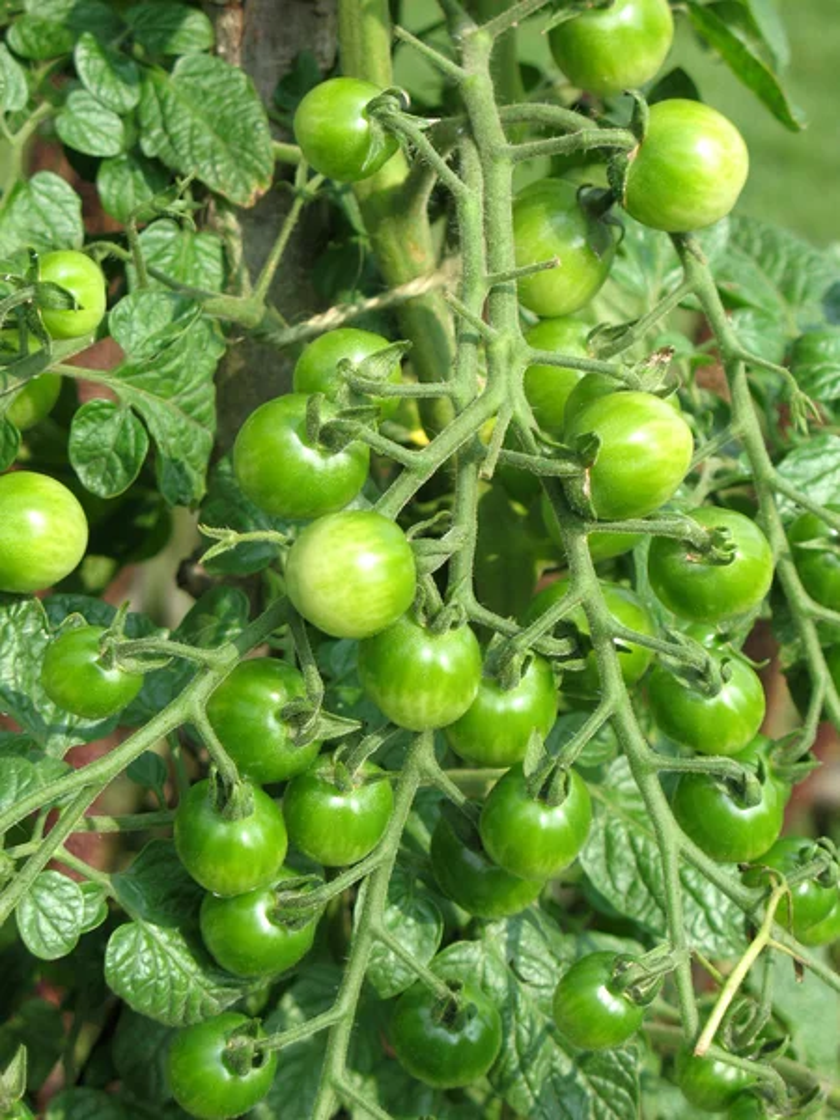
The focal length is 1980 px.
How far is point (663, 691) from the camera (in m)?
0.383
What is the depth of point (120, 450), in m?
0.408
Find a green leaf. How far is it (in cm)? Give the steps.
Location: (644, 878)
Endpoints: (592, 788), (723, 956)
Size in the image = sqrt((723 - 592)^2 + (956 - 788)^2) = 213 px
Actual size: about 4.6 cm
Depth = focal length * actual size / size in the image = 1980 * 4.6 / 213 = 42.8 cm
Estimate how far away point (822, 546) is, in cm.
41.2
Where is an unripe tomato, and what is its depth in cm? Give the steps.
Location: (562, 241)
Endpoints: (547, 180), (570, 312)
Size in the image = sqrt((570 - 547)^2 + (312 - 180)^2) = 134 px
Actual size: about 2.7 cm
Depth = focal length * actual size / size in the image = 1980 * 2.7 / 134 = 39.9 cm
